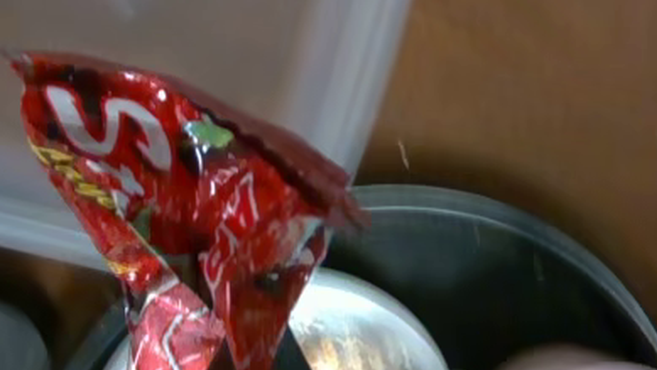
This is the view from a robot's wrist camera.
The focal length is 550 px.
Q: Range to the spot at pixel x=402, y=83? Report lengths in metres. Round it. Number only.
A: 0.29
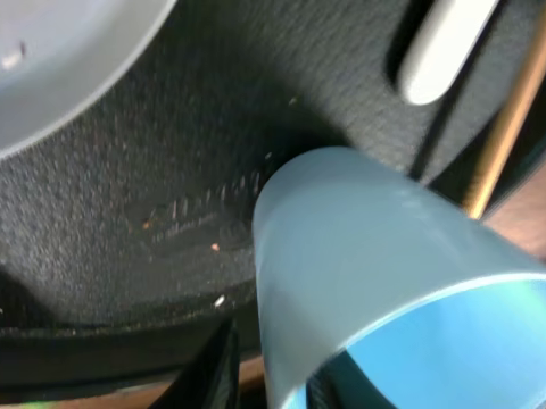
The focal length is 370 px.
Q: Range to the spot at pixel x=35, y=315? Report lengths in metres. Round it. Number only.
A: 0.14
